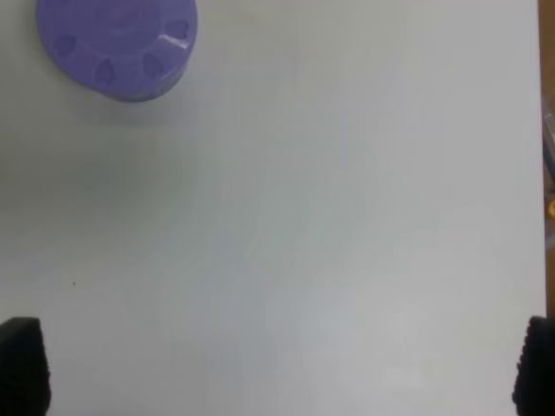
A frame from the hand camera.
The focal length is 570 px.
Operator: Measure how far the jar located at (117, 41) and the spot at pixel (355, 232) are from each other. Answer in inches. Round it.
Robot: 7
Operator: depth from camera for the spot at pixel (482, 116)
Answer in inches. Round it.
Robot: 14
Operator: farther from camera: the jar located at (117, 41) than the spot at pixel (212, 282)? Answer yes or no.
Robot: No.
Operator: distance camera the spot at pixel (292, 122)
Answer in inches. Round it.
Robot: 14
Operator: Need depth of the spot at pixel (525, 8) from the camera. Answer in inches. Round it.
Robot: 14
Operator: Where along the depth axis is the spot at pixel (355, 232), counting from the camera in inches? Round it.
Robot: 14
